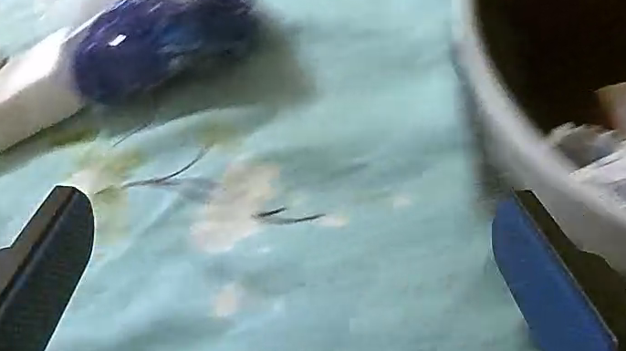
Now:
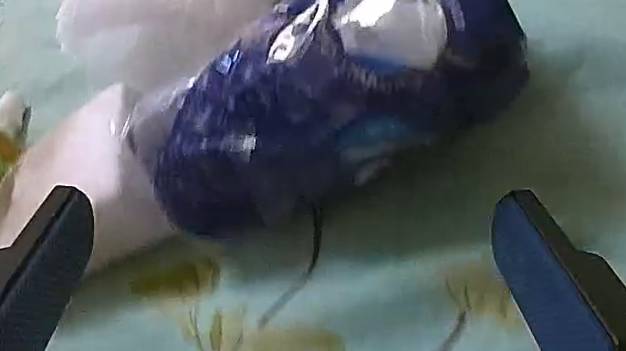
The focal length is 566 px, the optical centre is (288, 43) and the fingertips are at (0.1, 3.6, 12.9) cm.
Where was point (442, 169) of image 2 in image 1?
[221, 75]
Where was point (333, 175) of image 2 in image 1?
[156, 68]
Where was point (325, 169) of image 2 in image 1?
[151, 64]
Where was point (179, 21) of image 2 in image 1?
out of view
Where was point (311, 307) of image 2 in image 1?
[135, 140]
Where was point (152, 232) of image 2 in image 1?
[67, 109]
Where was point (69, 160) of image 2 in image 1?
[27, 67]
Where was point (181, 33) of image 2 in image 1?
[105, 2]
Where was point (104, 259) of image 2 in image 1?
[40, 127]
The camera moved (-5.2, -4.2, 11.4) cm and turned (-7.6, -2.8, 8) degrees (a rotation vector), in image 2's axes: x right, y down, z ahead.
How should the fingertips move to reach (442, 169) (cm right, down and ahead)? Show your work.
Match in image 1: (221, 75)
Lens distortion: small
Corrected for the turn = (221, 75) rotated by (7.6, 2.8, -8) degrees = (249, 7)
Shift in x = 249 − 442 = -193 px
Pixels from centre = 249 − 288 = -39 px
Depth = (focal length × move right − pixels from centre × move ahead) / shift = (566 × (-5.2) − (-39) × 11.4) / (-193) = (-2943.2 − (-444.6)) / (-193) = -2498.6 / (-193) = 12.9 cm
Right of the camera ≈ 3.7 cm
Down from the camera ≈ 3.0 cm
Offset = (right, down, depth) − fingertips = (3.7, 3.0, 12.9) − (0.1, 3.6, 12.9) = (3.6, -0.6, 0.0) cm
Between the fingers? maybe
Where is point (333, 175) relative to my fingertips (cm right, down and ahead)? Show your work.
Match in image 1: (156, 68)
Lens distortion: small
Corrected for the turn = (156, 68) rotated by (7.6, 2.8, -8) degrees = (184, 9)
Shift in y = 9 − 175 = -166 px
Pixels from centre = 9 − 43 = -34 px
Depth = (focal length × move down − pixels from centre × move ahead) / shift = (566 × (-4.2) − (-34) × 11.4) / (-166) = (-2377.2 − (-387.6)) / (-166) = -1989.6 / (-166) = 12.0 cm
Right of the camera = (x − centre x) × depth / focal length = (333 − 288) × 12.0 / 566 = 1.0 cm
Down from the camera = (y − centre y) × depth / focal length = (175 − 43) × 12.0 / 566 = 2.8 cm
Offset = (right, down, depth) − fingertips = (1.0, 2.8, 12.0) − (0.1, 3.6, 12.9) = (0.9, -0.8, -0.9) cm
Between the fingers? maybe
